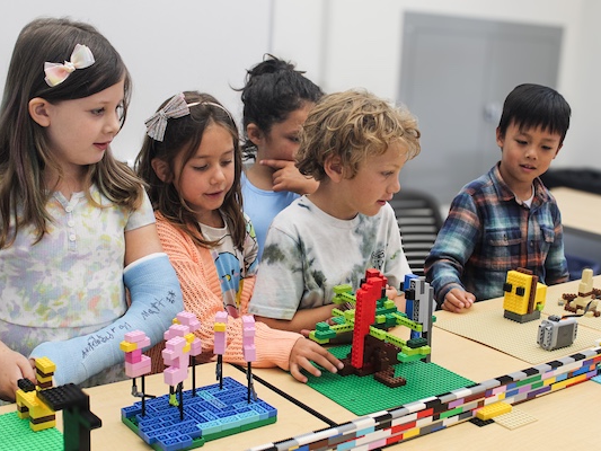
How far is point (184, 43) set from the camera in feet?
9.53

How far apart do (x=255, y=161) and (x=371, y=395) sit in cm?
108

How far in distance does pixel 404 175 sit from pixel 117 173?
8.96ft

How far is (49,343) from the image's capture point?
4.58 ft

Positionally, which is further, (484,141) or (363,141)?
(484,141)

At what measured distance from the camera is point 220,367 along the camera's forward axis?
131 cm

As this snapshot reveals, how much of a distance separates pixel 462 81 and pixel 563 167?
1234 millimetres

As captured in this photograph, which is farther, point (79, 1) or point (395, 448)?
point (79, 1)

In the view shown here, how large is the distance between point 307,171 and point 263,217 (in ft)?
1.20

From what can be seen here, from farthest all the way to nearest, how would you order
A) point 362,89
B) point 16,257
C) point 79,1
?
point 79,1 → point 362,89 → point 16,257

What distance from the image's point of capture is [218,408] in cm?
122

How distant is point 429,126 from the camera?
4.25 meters

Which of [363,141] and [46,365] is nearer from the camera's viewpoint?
[46,365]

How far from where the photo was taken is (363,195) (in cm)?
166

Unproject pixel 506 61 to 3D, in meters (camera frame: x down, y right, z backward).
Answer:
(-1.00, 1.26, -4.49)

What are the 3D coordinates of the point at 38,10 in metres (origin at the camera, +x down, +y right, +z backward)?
(-0.75, -0.91, -2.56)

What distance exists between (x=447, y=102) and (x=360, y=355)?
3.11 meters

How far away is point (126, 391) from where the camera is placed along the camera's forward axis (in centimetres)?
131

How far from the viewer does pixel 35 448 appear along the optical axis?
1087 mm

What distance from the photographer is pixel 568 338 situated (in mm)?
1605

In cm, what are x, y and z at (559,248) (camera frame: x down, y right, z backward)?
(7, 78, -221)

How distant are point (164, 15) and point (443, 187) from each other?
7.11 ft

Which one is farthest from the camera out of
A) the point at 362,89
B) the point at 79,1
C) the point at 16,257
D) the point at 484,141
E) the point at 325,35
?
the point at 484,141
